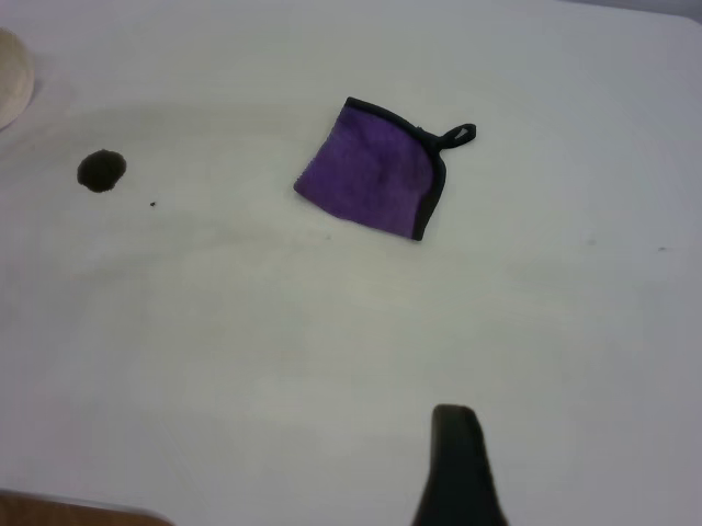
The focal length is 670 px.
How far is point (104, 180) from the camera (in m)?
0.583
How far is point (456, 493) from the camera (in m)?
0.094
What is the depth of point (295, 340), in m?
0.511
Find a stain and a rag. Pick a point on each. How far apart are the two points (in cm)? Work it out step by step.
Stain: at (100, 170), depth ≈ 58.9 cm
Rag: at (373, 181), depth ≈ 58.3 cm
Offset in the image plane ≈ 23.9 cm
Depth offset = 58.9 - 58.3 = 0.6 cm
Straight-line distance = √(offset in the image plane² + depth offset²) = √(23.9² + 0.6²) = 23.9 cm
